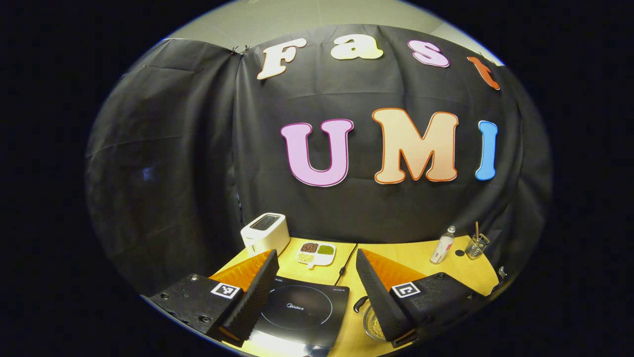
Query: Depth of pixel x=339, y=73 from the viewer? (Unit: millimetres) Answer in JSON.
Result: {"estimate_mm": 492}
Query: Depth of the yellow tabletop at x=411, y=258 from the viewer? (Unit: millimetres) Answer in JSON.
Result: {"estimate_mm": 480}
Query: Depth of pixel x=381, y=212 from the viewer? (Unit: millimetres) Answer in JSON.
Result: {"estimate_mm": 588}
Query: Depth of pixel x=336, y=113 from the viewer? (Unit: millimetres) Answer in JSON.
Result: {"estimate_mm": 542}
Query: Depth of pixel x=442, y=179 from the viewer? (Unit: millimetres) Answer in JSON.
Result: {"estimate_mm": 471}
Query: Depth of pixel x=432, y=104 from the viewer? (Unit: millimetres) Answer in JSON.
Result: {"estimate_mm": 424}
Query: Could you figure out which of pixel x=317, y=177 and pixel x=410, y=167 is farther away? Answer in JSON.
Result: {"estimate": "pixel x=317, y=177"}
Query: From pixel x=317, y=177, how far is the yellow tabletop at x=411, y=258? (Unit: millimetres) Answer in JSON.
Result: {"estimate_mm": 543}
